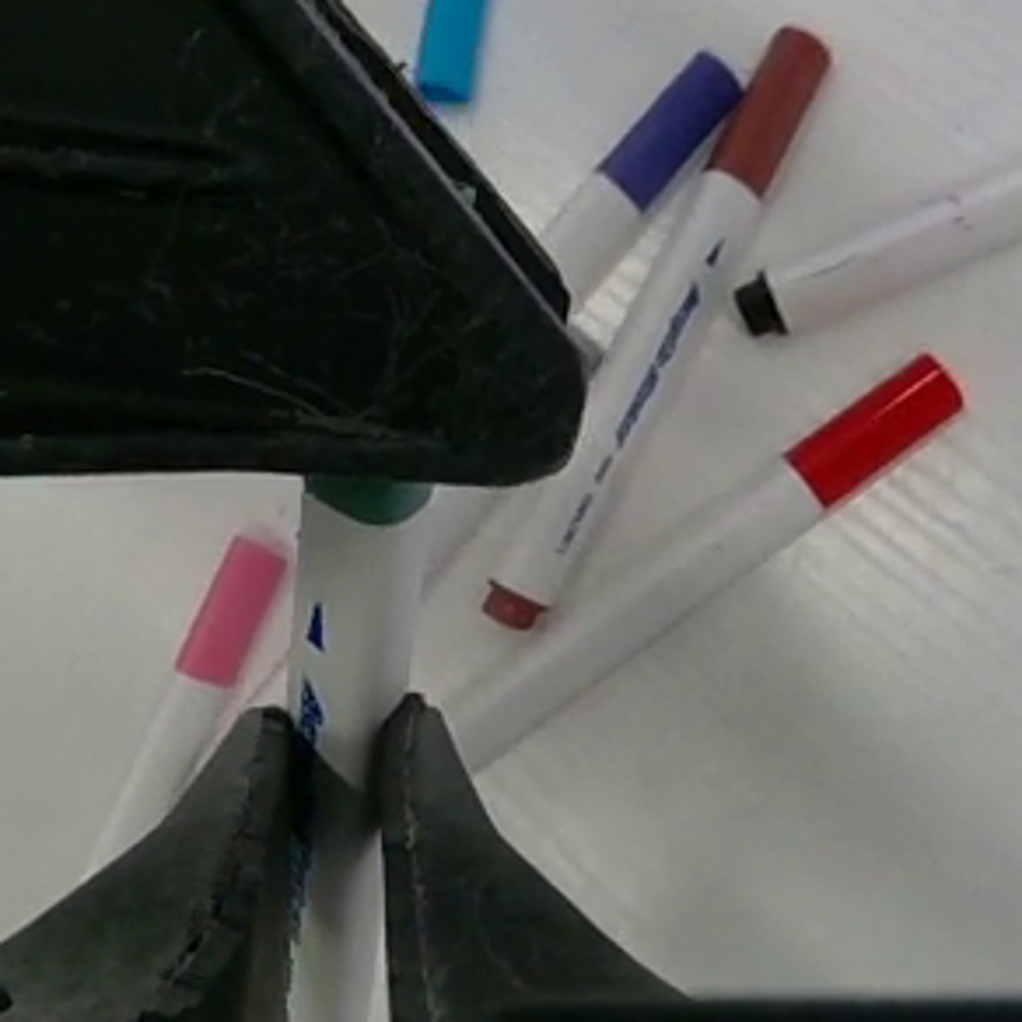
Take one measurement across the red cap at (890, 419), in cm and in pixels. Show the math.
Real size ≈ 2.9 cm
Opposite edges: (807, 482), (950, 375)
Size in the image = sqrt((950 - 807)^2 + (482 - 375)^2) = 179 px
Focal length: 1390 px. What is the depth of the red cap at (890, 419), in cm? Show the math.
Depth = focal length * real size / size in the image = 1390 * 2.9 / 179 = 22.5 cm
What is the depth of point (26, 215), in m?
0.100
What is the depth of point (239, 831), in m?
0.105
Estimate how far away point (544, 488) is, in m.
0.262
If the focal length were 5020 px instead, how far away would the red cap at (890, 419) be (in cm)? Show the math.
Depth = focal length * real size / size in the image = 5020 * 2.9 / 179 = 81.3 cm
